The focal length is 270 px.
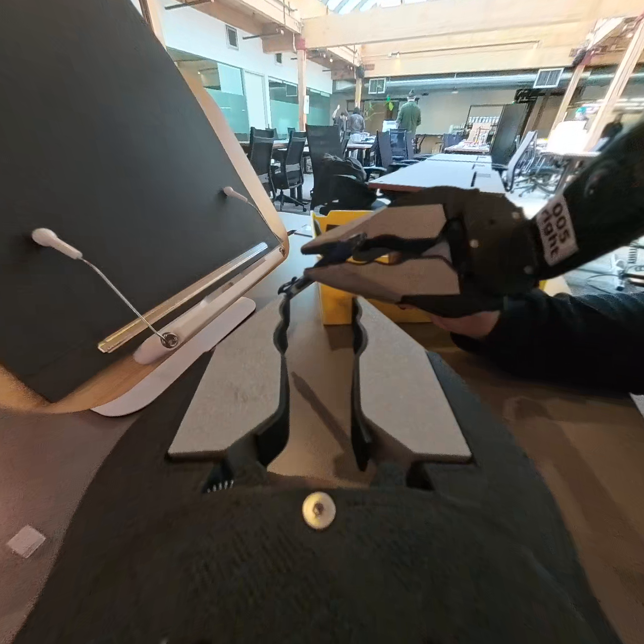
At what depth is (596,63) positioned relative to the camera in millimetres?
4798

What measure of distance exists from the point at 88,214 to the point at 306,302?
0.273m

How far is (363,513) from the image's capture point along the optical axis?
49 millimetres

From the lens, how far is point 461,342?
300 mm

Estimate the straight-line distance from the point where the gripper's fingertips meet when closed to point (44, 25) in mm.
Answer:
288

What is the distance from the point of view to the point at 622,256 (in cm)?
271.6

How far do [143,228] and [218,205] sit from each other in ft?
0.323

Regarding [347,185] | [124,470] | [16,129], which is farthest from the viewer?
[347,185]

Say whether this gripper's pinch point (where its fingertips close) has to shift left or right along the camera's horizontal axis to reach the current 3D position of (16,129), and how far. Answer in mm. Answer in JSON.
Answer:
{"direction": "left", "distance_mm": 185}

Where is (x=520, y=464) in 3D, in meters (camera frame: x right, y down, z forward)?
(0.045, 0.032, 0.061)

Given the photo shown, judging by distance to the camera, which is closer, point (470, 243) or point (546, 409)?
point (470, 243)

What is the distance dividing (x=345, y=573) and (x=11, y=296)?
204 mm

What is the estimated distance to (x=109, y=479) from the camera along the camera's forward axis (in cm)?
5.8

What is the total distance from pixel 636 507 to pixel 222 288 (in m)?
0.360

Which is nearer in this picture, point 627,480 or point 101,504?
point 101,504

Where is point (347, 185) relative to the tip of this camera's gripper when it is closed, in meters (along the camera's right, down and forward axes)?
(0.179, -0.951, 1.758)

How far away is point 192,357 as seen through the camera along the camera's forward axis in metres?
0.305

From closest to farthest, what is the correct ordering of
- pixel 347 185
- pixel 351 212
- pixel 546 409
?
pixel 546 409 < pixel 351 212 < pixel 347 185

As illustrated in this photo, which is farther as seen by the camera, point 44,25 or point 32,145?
point 44,25

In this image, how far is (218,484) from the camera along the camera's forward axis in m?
0.062

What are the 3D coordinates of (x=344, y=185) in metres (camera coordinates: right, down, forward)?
(0.159, -0.970, 1.922)

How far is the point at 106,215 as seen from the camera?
0.632 ft

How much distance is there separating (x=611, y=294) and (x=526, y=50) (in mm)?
7614

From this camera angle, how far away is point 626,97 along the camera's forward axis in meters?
4.632

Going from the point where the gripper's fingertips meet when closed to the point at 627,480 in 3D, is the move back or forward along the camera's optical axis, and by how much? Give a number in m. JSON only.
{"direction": "forward", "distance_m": 0.055}

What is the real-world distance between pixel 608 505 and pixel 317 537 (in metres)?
0.269

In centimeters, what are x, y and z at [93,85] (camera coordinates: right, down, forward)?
(-18.1, -18.7, 21.4)
